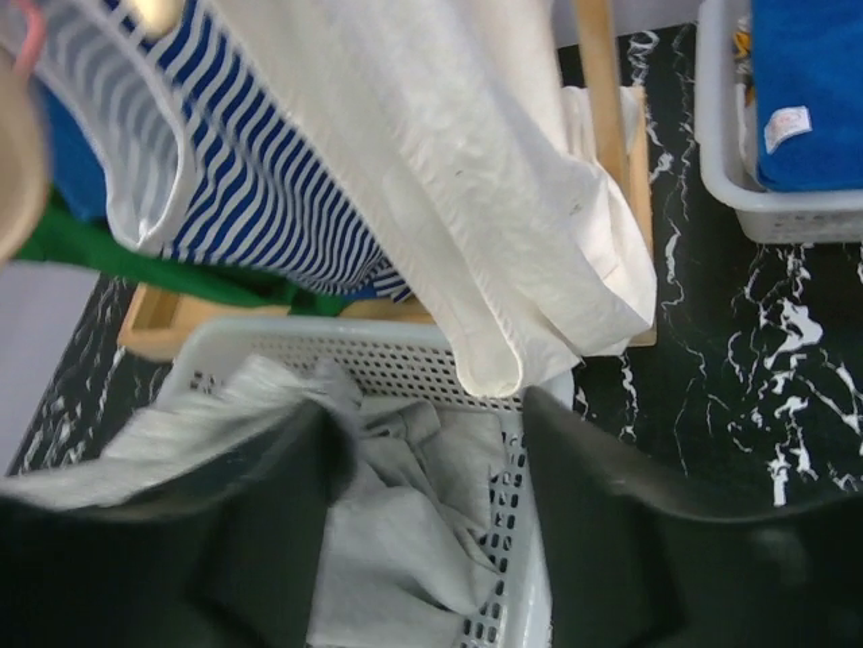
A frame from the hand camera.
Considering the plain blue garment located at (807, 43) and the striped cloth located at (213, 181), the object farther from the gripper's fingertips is the plain blue garment.
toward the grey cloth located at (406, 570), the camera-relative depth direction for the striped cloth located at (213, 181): farther
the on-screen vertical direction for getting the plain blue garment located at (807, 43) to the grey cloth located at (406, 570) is down
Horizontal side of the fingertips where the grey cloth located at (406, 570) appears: left
